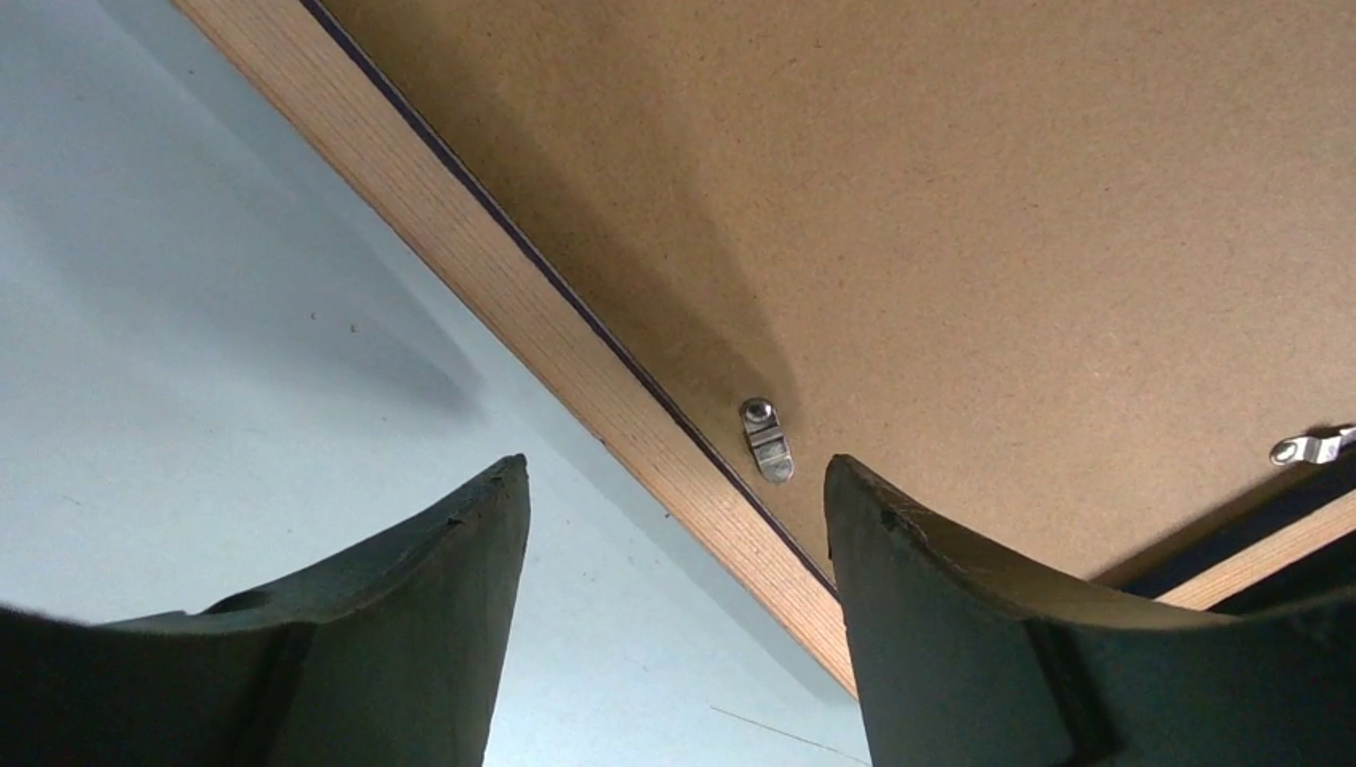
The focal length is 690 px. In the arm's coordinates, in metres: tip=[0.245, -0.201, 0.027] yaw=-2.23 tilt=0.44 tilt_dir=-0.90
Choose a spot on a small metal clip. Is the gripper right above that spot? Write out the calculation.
Small metal clip: at (769, 446)
Where the gripper would land: (674, 468)
Offset right in the picture ≈ 0.024 m
Offset up in the picture ≈ -0.002 m
Picture right, in the arm's axes = (cos(yaw), sin(yaw)) = (cos(-2.23), sin(-2.23)) = (-0.612, -0.790)
Picture up, in the arm's axes = (-sin(yaw), cos(yaw)) = (0.790, -0.612)
Move = offset right × picture right + offset up × picture up = 0.024 × (-0.612, -0.790) + (-0.002) × (0.790, -0.612) = (-0.016, -0.018) m
Goal = tip + move = (0.245, -0.201) + (-0.016, -0.018) = (0.229, -0.219) m
Length of the move = √((-0.016)² + (-0.018)²) = 0.024 m
Lined up (within 0.02 m)? 0.024 ≥ 0.02, so no
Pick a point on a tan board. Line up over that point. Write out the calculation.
Tan board: at (963, 222)
Where the gripper would land: (674, 468)
Offset right in the picture ≈ 0.063 m
Offset up in the picture ≈ 0.050 m
Picture right, in the arm's axes = (cos(yaw), sin(yaw)) = (cos(-2.23), sin(-2.23)) = (-0.612, -0.790)
Picture up, in the arm's axes = (-sin(yaw), cos(yaw)) = (0.790, -0.612)
Move = offset right × picture right + offset up × picture up = 0.063 × (-0.612, -0.790) + 0.050 × (0.790, -0.612) = (0.001, -0.080) m
Goal = tip + move = (0.245, -0.201) + (0.001, -0.080) = (0.246, -0.281) m
Length of the move = √(0.001² + (-0.080)²) = 0.080 m
Lined up to begin with (within 0.02 m)? 0.080 ≥ 0.02, so no
